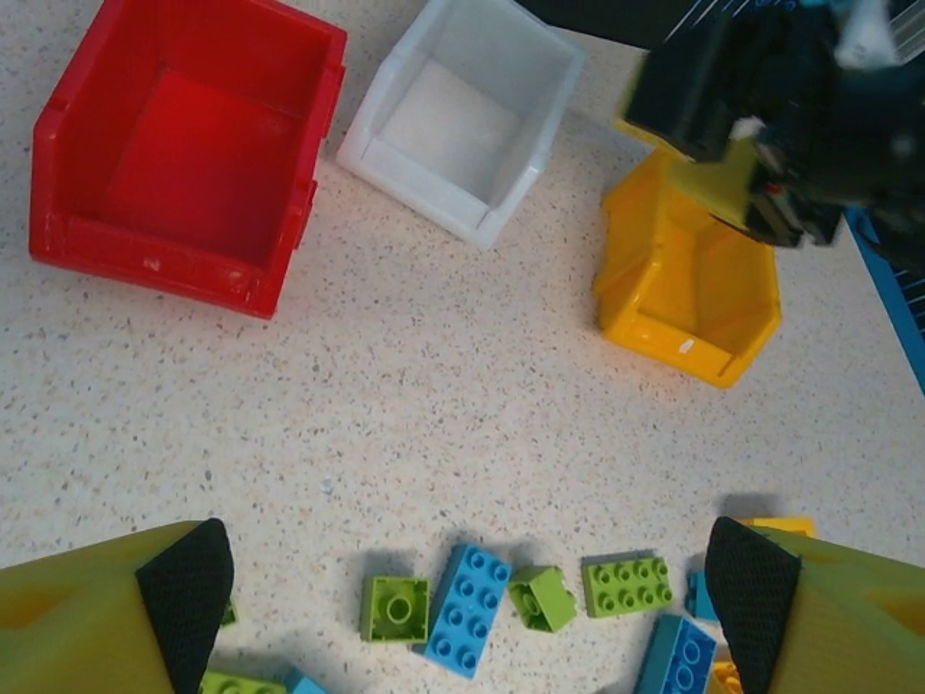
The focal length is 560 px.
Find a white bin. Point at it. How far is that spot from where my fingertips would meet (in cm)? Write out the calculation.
Where the fingertips would meet: at (470, 553), depth ≈ 9.3 cm
White bin: at (454, 126), depth ≈ 46.2 cm
Forward = object depth - fingertip depth = 46.2 - 9.3 = 36.9 cm
Right of the fingertips ≈ -0.8 cm
Down from the fingertips ≈ -21.5 cm
Distance = √(forward² + right² + down²) = √(36.9² + (-0.8)² + (-21.5)²) = 42.7 cm
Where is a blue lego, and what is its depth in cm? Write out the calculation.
Location: (470, 592)
Edges: (435, 597), (493, 620)
Span in the image = √((493 - 435)² + (620 - 597)²) = 62 px
Physical span ≈ 3.5 cm
Distance from the camera = focal length · physical span / span in the image = 560 · 3.5 / 62 = 31.6 cm
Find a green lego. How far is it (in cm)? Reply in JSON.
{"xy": [544, 603], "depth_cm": 31.8}
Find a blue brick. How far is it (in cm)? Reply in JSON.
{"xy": [698, 603], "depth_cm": 38.4}
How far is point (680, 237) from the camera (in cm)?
52.6
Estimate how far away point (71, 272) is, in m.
0.307
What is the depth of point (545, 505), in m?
0.375
